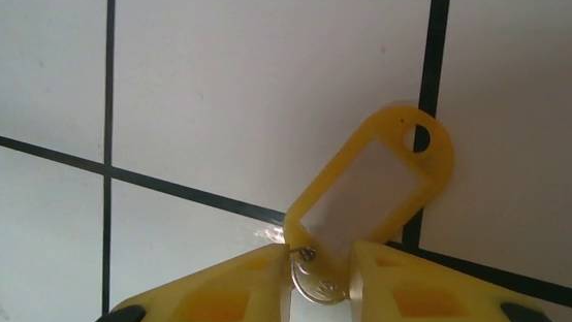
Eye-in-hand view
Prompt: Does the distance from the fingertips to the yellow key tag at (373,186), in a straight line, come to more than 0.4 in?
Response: Yes.

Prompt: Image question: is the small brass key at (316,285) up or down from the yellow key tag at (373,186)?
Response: Down.

